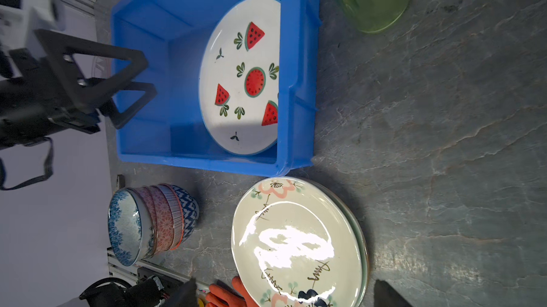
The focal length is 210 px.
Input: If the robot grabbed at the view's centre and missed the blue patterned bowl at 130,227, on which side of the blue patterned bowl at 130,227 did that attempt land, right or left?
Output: right
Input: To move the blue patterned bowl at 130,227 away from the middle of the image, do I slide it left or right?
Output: left
